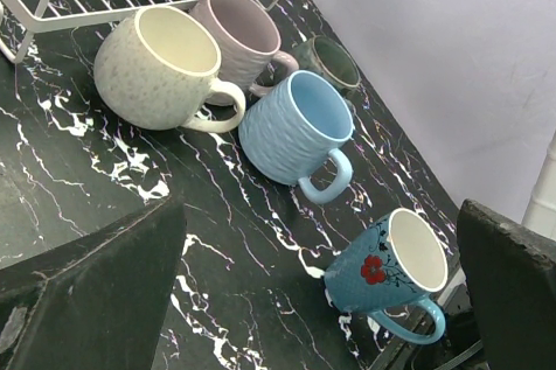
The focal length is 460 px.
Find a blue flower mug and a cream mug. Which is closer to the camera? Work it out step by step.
Blue flower mug: at (394, 266), depth ≈ 39.2 cm
Cream mug: at (158, 64), depth ≈ 35.2 cm
Depths: 35.2 < 39.2
Closer to the camera: cream mug
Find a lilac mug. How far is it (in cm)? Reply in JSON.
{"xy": [241, 9], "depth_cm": 50.3}
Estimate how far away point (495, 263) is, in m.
0.113
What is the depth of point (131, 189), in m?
0.373
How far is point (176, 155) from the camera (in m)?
0.425
